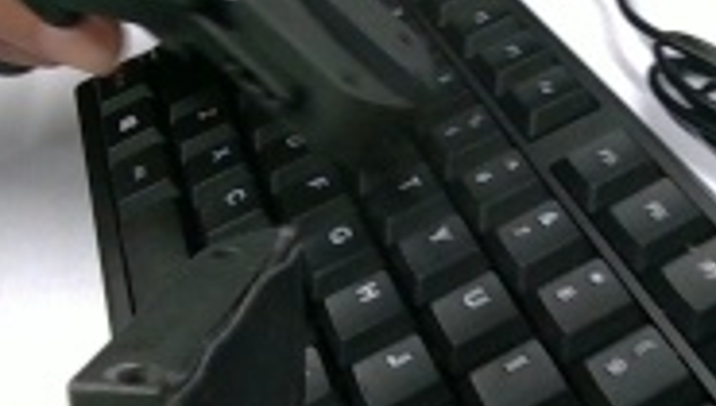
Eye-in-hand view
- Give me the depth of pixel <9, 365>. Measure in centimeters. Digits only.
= 22.1
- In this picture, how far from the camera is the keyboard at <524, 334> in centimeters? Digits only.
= 15.7
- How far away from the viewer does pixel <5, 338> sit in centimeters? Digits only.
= 22.8
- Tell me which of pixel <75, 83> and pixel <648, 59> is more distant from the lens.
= pixel <75, 83>
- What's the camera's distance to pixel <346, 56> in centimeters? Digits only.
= 17.7
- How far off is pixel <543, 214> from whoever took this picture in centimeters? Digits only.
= 17.0
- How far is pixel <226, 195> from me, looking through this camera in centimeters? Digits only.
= 21.1
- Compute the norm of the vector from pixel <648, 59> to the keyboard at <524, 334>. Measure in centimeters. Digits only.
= 10.7
